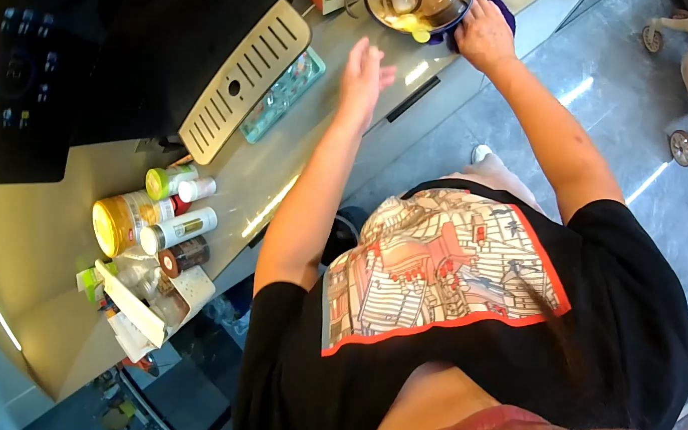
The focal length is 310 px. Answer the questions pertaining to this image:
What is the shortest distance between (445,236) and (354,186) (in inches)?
46.60

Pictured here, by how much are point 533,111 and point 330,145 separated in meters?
0.28

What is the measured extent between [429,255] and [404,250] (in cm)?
3.4

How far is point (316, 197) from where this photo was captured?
15.85 inches

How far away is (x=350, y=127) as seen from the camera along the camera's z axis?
1.273ft

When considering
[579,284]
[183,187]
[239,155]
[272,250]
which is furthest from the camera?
[239,155]

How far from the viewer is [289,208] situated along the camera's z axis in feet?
1.30

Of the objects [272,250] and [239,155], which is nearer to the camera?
[272,250]

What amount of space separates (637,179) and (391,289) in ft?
4.75

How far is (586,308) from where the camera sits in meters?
0.15

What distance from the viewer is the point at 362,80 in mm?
381

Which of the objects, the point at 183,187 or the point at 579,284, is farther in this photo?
the point at 183,187

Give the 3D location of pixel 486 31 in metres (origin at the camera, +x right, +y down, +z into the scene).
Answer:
(0.211, -0.282, 0.375)

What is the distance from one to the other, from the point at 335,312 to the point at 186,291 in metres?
0.57

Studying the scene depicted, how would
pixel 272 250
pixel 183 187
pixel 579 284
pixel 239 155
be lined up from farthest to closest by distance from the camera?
pixel 239 155 → pixel 183 187 → pixel 272 250 → pixel 579 284

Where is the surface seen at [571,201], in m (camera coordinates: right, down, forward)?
(0.275, -0.012, 0.301)

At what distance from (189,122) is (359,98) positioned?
0.29 m

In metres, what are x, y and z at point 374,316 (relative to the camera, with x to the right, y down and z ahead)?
(0.023, 0.084, 0.244)

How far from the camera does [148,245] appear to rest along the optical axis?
0.54 m

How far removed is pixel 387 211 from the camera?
38.9 centimetres

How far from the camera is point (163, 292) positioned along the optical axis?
72.2cm

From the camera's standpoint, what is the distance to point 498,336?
17.4 cm
